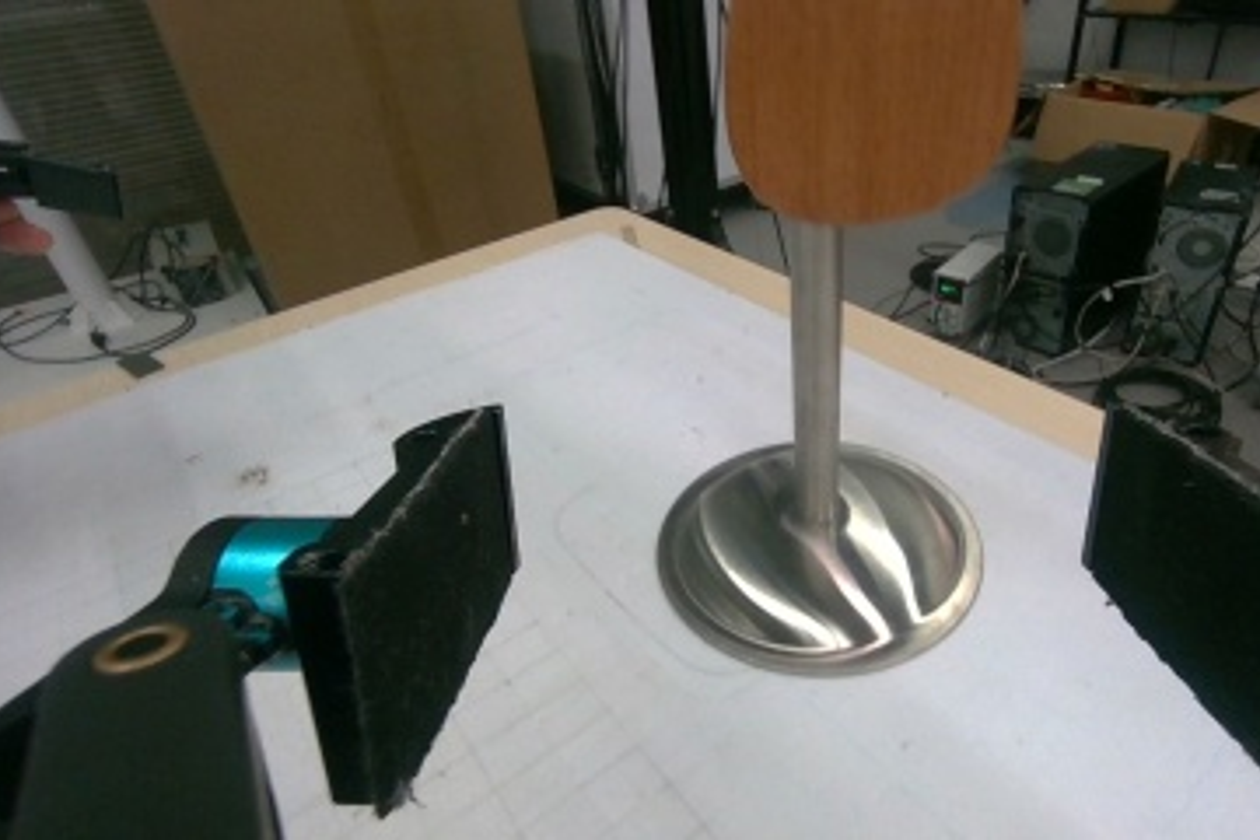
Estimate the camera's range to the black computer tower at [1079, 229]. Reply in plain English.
Roughly 148 cm.
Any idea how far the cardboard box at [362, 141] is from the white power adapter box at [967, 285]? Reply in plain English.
roughly 142 cm
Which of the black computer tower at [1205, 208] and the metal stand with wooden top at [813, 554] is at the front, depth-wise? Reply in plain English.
Closer: the metal stand with wooden top
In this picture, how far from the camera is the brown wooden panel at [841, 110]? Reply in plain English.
The brown wooden panel at [841, 110] sits about 19 cm away.
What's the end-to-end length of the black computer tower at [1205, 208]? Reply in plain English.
Approximately 39 cm.
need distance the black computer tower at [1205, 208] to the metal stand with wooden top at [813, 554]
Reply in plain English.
Just about 147 cm.
